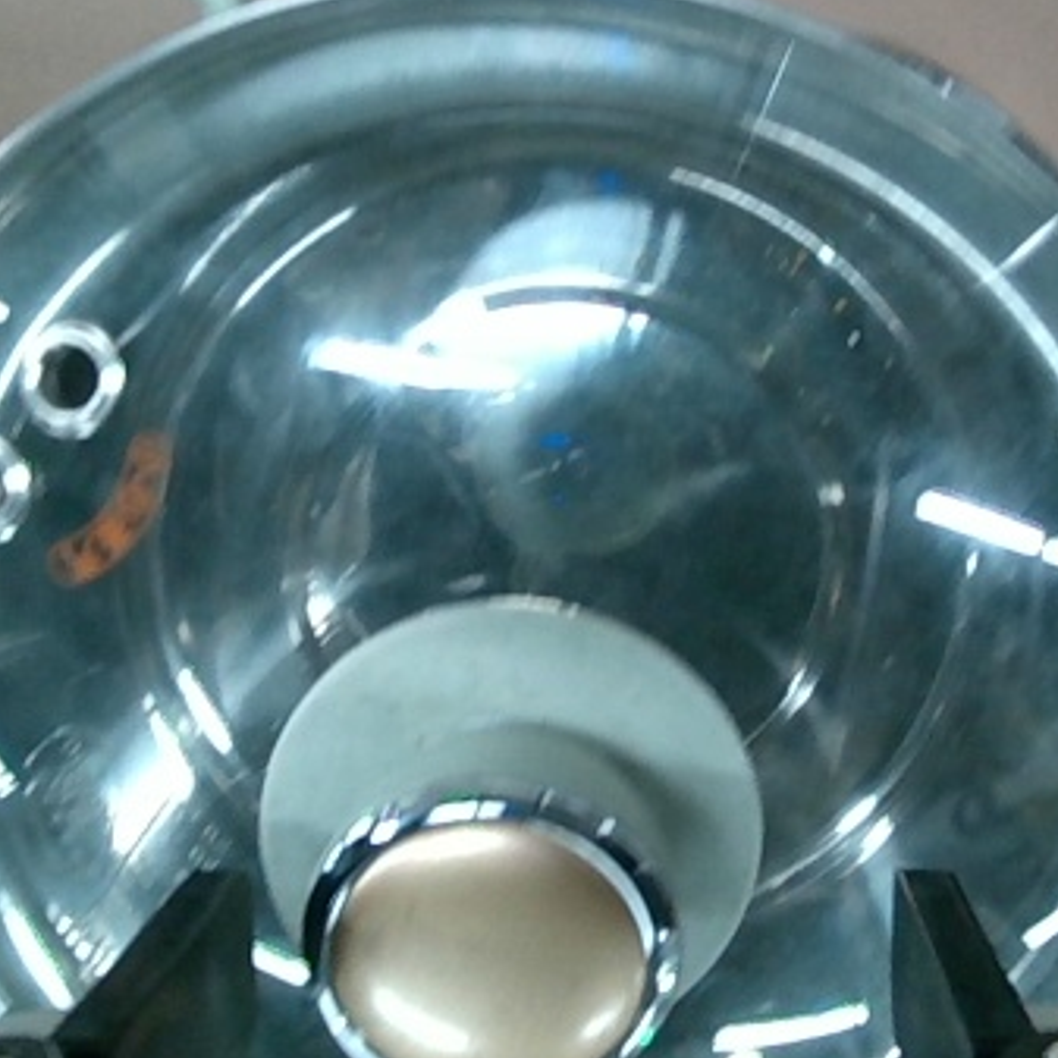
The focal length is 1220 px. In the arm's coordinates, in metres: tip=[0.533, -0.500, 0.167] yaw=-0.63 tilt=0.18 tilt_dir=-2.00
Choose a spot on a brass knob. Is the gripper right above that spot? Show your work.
Brass knob: pixel (491, 946)
Going straight down, the gripper lands at: (573, 906)
Gap right in the picture: about -0.009 m
Gap up in the picture: about 0.009 m (measured in the arm's xy plane; from this camera angle, the point appears below the landing spot)
Picture right, in the arm's axes = (cos(yaw), sin(yaw)) = (cos(-0.63), sin(-0.63)) = (0.808, -0.589)
Picture up, in the arm's axes = (-sin(yaw), cos(yaw)) = (0.589, 0.808)
Move = gap right * picture right + gap up * picture up = -0.009 * (0.808, -0.589) + 0.009 * (0.589, 0.808) = (-0.002, 0.013) m
New position = tip + move = (0.533, -0.500) + (-0.002, 0.013) = (0.531, -0.487) m
Length of the move = sqrt((-0.002)^2 + 0.013^2) = 0.013 m
Lined up (within 0.02 m)? 0.013 < 0.02, so yes
